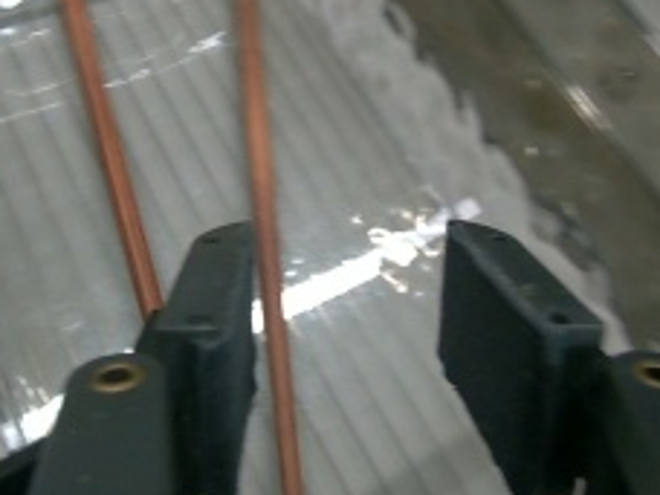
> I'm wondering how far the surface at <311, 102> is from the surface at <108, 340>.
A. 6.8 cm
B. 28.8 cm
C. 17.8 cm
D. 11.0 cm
D
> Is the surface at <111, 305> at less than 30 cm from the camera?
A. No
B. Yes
B
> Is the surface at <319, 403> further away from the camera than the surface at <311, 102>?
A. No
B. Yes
A
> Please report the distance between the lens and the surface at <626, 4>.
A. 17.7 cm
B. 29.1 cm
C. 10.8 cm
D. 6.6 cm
B
